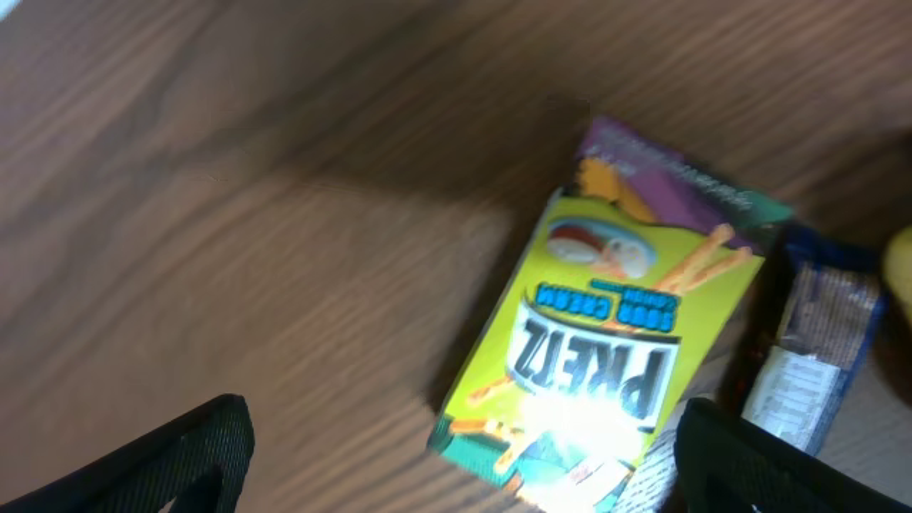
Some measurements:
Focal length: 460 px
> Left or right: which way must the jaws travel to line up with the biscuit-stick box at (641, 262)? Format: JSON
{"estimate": "right"}
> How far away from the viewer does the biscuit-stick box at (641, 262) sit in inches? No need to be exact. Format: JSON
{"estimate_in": 7}
